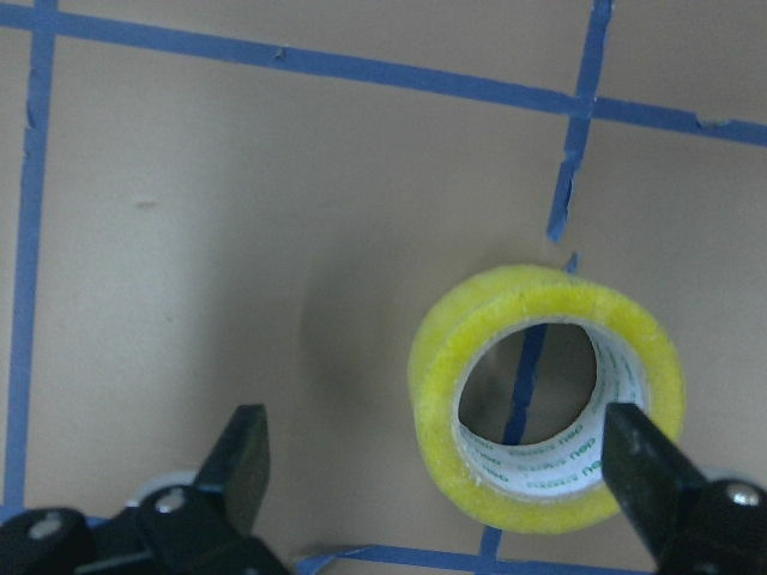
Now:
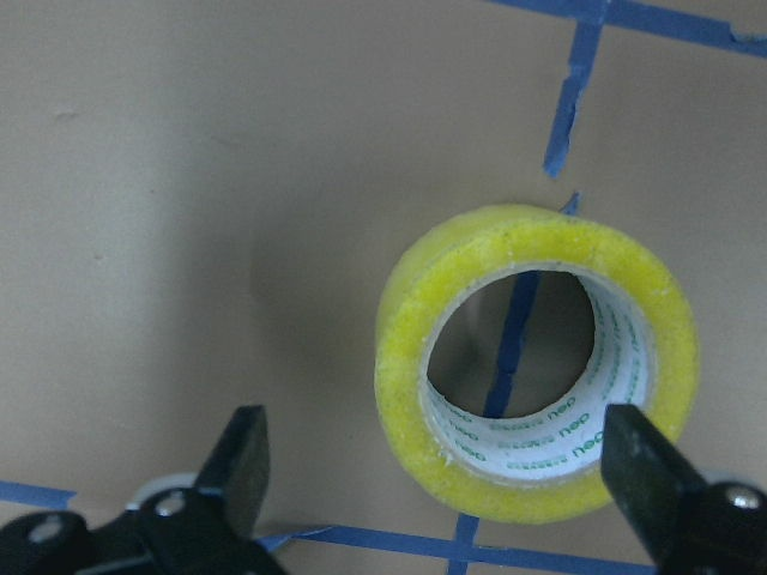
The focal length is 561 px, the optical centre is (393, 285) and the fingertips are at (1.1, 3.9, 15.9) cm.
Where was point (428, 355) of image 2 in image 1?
[459, 394]
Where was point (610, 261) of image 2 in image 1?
[607, 314]
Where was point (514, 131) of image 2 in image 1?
[522, 205]
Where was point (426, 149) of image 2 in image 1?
[448, 222]
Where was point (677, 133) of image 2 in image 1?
[656, 202]
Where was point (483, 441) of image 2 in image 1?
[505, 465]
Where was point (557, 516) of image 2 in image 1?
[572, 527]
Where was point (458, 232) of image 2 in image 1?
[480, 293]
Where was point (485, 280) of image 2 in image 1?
[505, 332]
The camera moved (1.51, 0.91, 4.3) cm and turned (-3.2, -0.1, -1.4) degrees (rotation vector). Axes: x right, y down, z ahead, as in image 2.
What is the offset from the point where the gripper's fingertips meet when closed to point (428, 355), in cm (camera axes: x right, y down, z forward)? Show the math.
Same point in image 1: (459, 394)
Lens distortion: small
Without the rotation = (459, 394) rotated by (3.2, 0.1, 1.4) degrees = (457, 363)
Disparity in x = 457 - 428 = 29 px
Pixels from centre = 457 - 393 = 64 px
Depth = (focal length * move right - pixels from centre * move ahead) / disparity = (561 * 1.51 - 64 * 4.3) / 29 = (847.11 - 275.2) / 29 = 571.91 / 29 = 19.7 cm
Right of the camera = (x - centre x) * depth / focal length = (428 - 393) * 19.7 / 561 = 1.2 cm
Down from the camera = (y - centre y) * depth / focal length = (355 - 285) * 19.7 / 561 = 2.5 cm
From the fingertips = (right, down, depth) - fingertips = (1.2, 2.5, 19.7) - (1.1, 3.9, 15.9) = (0.1, -1.4, 3.8) cm
Between the fingers? no
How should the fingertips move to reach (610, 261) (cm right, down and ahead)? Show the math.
Same point in image 1: (607, 314)
Lens distortion: small
Without the rotation = (607, 314) rotated by (3.2, 0.1, 1.4) degrees = (607, 288)
Disparity in y = 288 - 261 = 27 px
Pixels from centre = 288 - 285 = 3 px
Depth = (focal length * move down - pixels from centre * move ahead) / disparity = (561 * 0.91 - 3 * 4.3) / 27 = (510.51 - 12.9) / 27 = 497.61 / 27 = 18.4 cm
Right of the camera = (x - centre x) * depth / focal length = (610 - 393) * 18.4 / 561 = 7.1 cm
Down from the camera = (y - centre y) * depth / focal length = (261 - 285) * 18.4 / 561 = -0.8 cm
From the fingertips = (right, down, depth) - fingertips = (7.1, -0.8, 18.4) - (1.1, 3.9, 15.9) = (6.0, -4.7, 2.5) cm
Between the fingers? no
